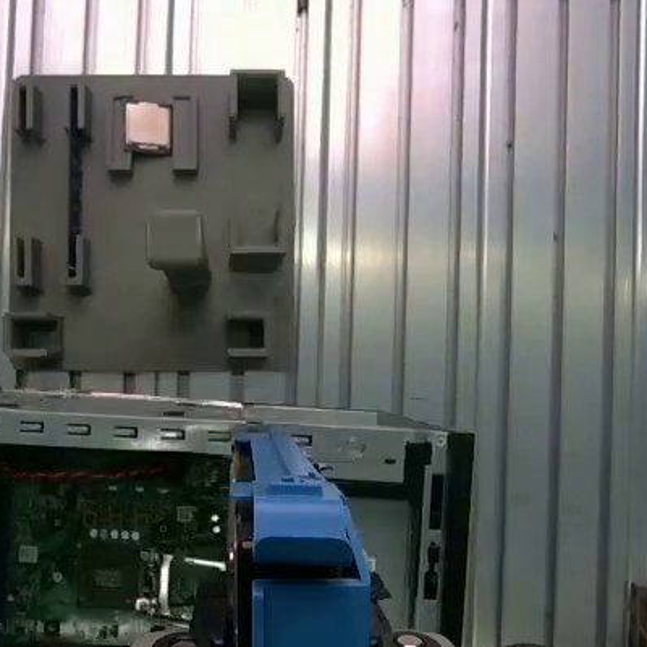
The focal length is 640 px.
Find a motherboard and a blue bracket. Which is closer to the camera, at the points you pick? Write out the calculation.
Motherboard: pixel (26, 549), depth ≈ 45.3 cm
Blue bracket: pixel (309, 589), depth ≈ 11.2 cm
Depths: 11.2 < 45.3
Closer: blue bracket
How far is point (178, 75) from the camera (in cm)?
47.5
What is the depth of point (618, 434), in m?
0.481
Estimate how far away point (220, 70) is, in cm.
48.3
